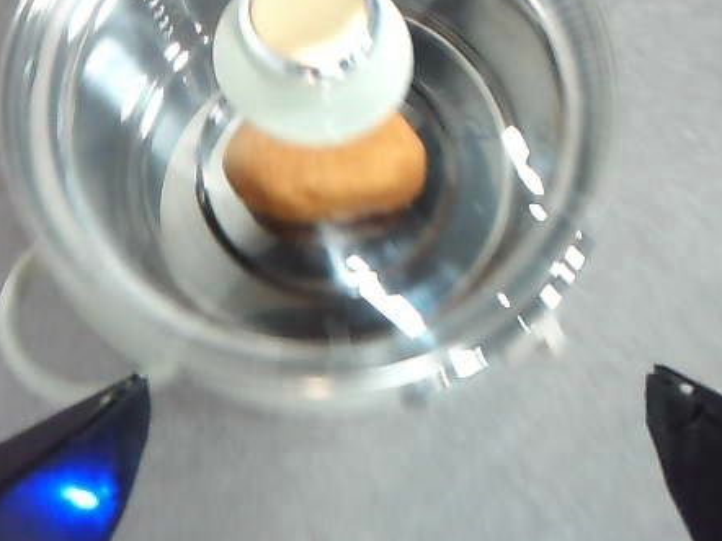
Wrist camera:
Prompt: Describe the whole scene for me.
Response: A shiny, round metal and glass vessel, apparently a pot with a clear lid and a pale knob, sits on a grey surface. An orange-brown object shows through the glass, partly hidden by the knob. Dark gripper fingers reach in from the lower left and right, with a blue light on the left one.

Prompt: I'm checking: the spot at pixel x=628, y=420 further than 18 centimeters from the camera? Write 1 for yes and 0 for no.
Response: 1

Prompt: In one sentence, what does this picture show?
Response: A close view from above of a shiny round pot with a clear lid, an orange-brown item visible through it, and two gripper fingers at the lower edges.

Prompt: What's the z-distance of the spot at pixel x=376, y=134 from the camera? A rough figure will do.
Response: 32 centimeters

Prompt: Note to self: check how much farther the spot at pixel x=164, y=448 is from the camera than the lid at x=520, y=97. A rough figure will do.
Response: 5 centimeters

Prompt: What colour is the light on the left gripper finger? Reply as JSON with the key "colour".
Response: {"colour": "blue"}

